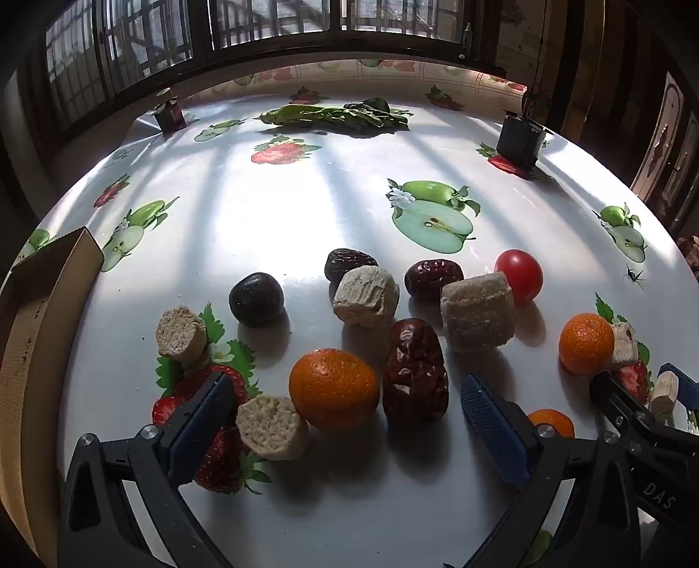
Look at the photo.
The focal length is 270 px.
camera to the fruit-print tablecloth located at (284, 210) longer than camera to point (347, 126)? no
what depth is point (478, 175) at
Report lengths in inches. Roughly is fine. About 9 in.
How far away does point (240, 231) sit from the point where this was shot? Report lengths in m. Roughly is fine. About 0.17 m from the camera.
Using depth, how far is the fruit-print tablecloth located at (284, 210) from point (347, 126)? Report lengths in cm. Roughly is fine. That's roughly 19 cm.
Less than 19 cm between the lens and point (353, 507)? yes
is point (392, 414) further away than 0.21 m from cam no
